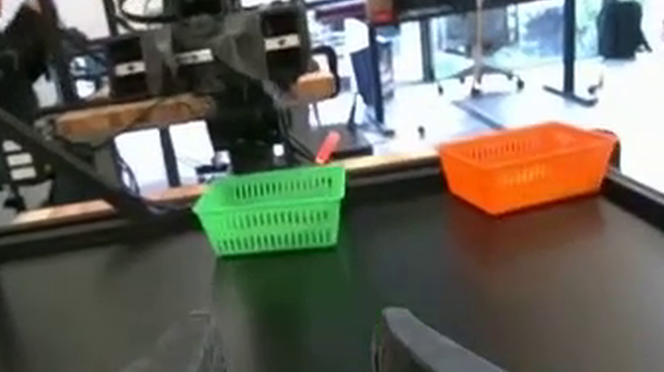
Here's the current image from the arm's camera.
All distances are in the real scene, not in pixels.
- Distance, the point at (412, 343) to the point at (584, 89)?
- About 423.1 centimeters.
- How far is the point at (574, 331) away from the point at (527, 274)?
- About 9.3 centimeters.
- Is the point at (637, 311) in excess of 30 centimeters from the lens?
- Yes.
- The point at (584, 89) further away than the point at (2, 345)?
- Yes.
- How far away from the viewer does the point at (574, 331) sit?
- About 46.2 centimeters.
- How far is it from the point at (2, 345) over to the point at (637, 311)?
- About 50.2 centimeters.
